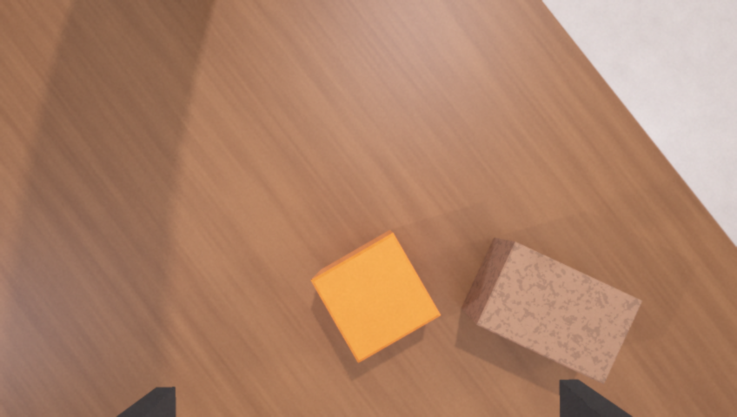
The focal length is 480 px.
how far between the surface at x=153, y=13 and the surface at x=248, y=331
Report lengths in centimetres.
Somewhere around 20.7 centimetres.
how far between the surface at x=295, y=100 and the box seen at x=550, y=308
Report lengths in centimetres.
Somewhere around 19.0 centimetres.
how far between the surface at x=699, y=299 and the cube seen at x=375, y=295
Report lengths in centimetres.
Somewhere around 20.5 centimetres.
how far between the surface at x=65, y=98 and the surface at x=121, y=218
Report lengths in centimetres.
Somewhere around 8.3 centimetres.
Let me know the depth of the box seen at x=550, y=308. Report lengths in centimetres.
The camera is 25.0 centimetres from the box seen at x=550, y=308.
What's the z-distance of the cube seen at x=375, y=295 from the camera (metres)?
Estimated at 0.248 metres.
